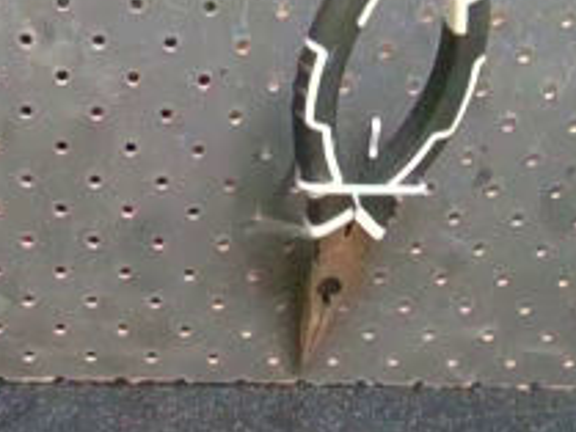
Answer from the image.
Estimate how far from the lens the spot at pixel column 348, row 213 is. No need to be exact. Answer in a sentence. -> In camera coordinates, the spot at pixel column 348, row 213 has a depth of 13in.
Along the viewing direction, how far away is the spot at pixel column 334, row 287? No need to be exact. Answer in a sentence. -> The spot at pixel column 334, row 287 sits 14in from the camera.
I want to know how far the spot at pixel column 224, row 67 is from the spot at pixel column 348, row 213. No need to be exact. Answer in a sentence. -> The vector from the spot at pixel column 224, row 67 to the spot at pixel column 348, row 213 has a length of 3in.
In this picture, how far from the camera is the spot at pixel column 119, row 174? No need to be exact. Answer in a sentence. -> The spot at pixel column 119, row 174 appears at a camera distance of 13in.
